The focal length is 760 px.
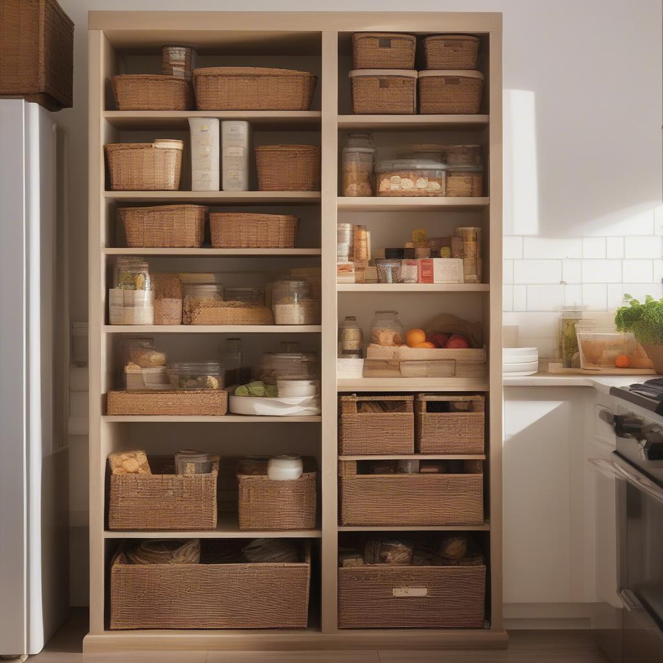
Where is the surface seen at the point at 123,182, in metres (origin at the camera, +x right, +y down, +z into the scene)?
(-0.77, -0.55, 2.81)

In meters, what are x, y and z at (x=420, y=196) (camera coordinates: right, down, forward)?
(0.33, -0.51, 2.86)

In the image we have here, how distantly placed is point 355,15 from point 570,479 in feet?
6.22

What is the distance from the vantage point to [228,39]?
9.39 feet

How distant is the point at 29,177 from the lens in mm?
2693

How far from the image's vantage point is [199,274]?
291cm

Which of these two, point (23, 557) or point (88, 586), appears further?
point (88, 586)

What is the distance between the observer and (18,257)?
267cm

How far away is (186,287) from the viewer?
2.90 metres

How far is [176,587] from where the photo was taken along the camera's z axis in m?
2.79

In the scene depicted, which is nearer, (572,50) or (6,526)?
(6,526)

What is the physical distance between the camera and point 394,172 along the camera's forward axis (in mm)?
2854

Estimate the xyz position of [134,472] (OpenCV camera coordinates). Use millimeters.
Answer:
(-735, 527, 2844)

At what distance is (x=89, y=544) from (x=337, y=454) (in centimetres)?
103

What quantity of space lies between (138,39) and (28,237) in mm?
862

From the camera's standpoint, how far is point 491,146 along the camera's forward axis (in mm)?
2807

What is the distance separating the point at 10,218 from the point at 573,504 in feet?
7.55

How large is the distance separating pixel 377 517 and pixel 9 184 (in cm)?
178

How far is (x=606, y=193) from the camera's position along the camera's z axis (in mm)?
3227

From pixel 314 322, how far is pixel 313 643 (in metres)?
1.18
